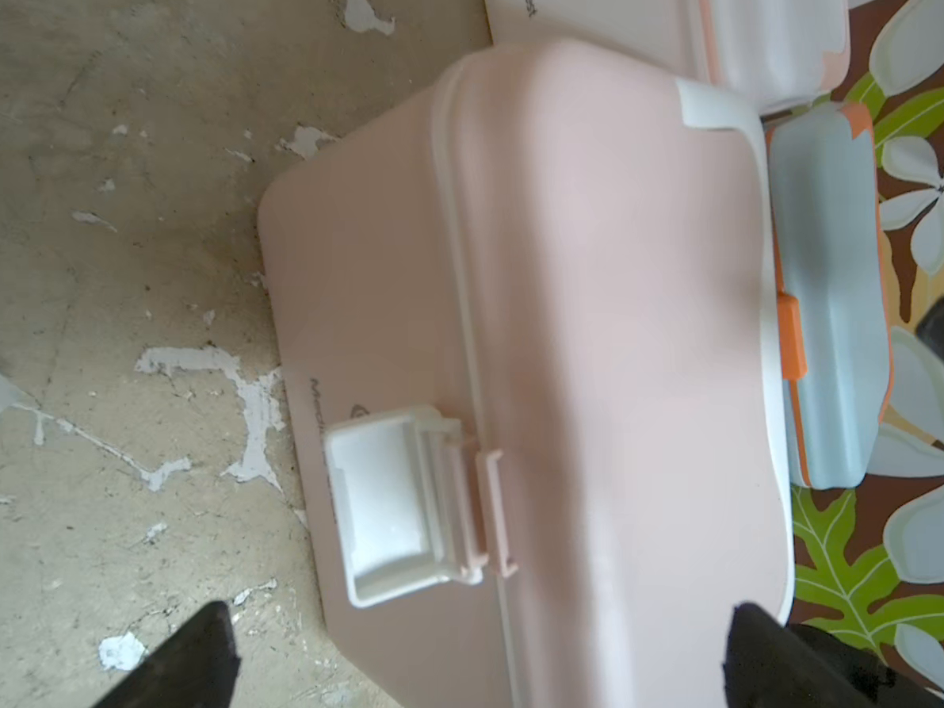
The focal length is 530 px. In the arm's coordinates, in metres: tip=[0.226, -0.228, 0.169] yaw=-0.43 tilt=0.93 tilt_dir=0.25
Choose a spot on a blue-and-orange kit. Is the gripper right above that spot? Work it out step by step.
Blue-and-orange kit: pixel (827, 292)
Spot straight below the gripper: (186, 495)
Gap right in the picture: about 0.275 m
Gap up in the picture: about 0.083 m
Picture right, in the arm's axes = (cos(yaw), sin(yaw)) = (cos(-0.43), sin(-0.43)) = (0.909, -0.417)
Picture up, in the arm's axes = (-sin(yaw), cos(yaw)) = (0.417, 0.909)
Move = gap right * picture right + gap up * picture up = 0.275 * (0.909, -0.417) + 0.083 * (0.417, 0.909) = (0.285, -0.039) m
Target = tip + move = (0.226, -0.228) + (0.285, -0.039) = (0.511, -0.267) m
Distance to move = sqrt(0.285^2 + (-0.039)^2) = 0.288 m
Lined up (within 0.02 m)? 0.288 >= 0.02, so no
